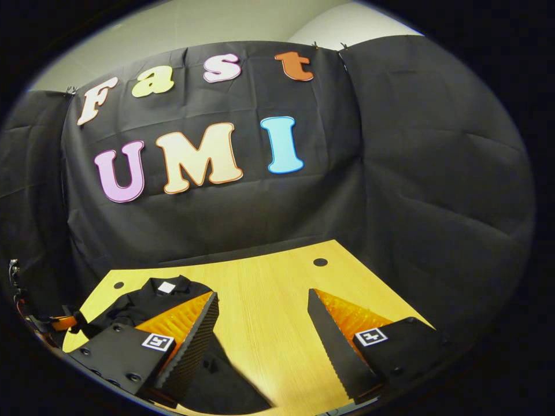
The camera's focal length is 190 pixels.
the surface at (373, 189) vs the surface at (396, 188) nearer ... The surface at (396, 188)
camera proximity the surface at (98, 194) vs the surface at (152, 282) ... The surface at (152, 282)
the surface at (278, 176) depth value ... 843 millimeters
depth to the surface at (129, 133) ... 609 millimeters
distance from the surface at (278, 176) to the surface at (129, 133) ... 739 millimeters
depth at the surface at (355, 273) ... 569 millimeters
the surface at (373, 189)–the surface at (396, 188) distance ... 156 millimeters
